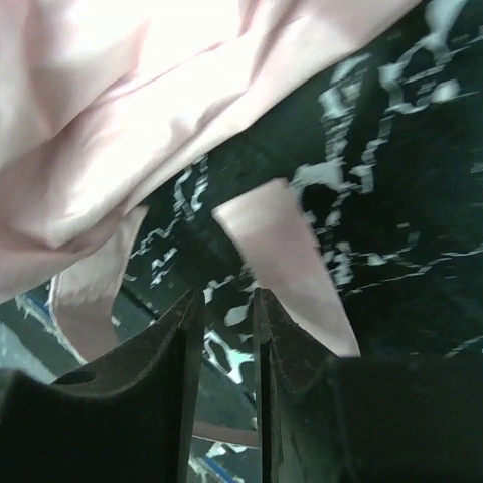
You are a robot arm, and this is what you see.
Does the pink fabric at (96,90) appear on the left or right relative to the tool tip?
left

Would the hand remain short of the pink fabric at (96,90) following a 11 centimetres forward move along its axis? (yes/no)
no

